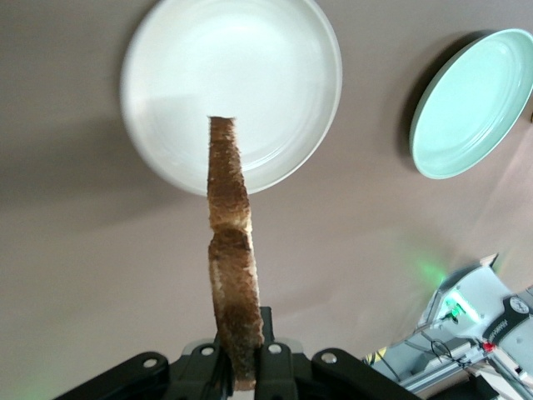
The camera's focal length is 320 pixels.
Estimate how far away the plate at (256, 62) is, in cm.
29.5
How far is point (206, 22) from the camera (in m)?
0.254
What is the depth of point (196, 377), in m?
0.099
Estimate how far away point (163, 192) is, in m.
0.339
